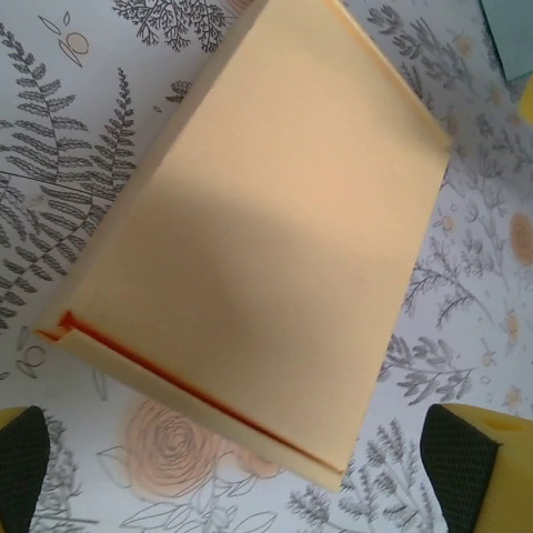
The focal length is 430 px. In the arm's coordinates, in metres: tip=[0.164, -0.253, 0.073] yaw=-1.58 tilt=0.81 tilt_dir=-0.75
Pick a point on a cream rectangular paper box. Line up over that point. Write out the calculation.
Cream rectangular paper box: at (237, 288)
Going straight down, the gripper lands at: (186, 408)
Offset right in the image ≈ 0.016 m
Offset up in the image ≈ 0.031 m
Image right, in the arm's axes = (cos(yaw), sin(yaw)) = (cos(-1.58), sin(-1.58)) = (-0.009, -1.000)
Image up, in the arm's axes = (-sin(yaw), cos(yaw)) = (1.000, -0.009)
Move = offset right · image right + offset up · image up = 0.016 · (-0.009, -1.000) + 0.031 · (1.000, -0.009) = (0.031, -0.016) m
New position = tip + move = (0.164, -0.253) + (0.031, -0.016) = (0.195, -0.269) m
Length of the move = √(0.031² + (-0.016)²) = 0.035 m
Lined up already (within 0.02 m)? 0.035 ≥ 0.02, so no
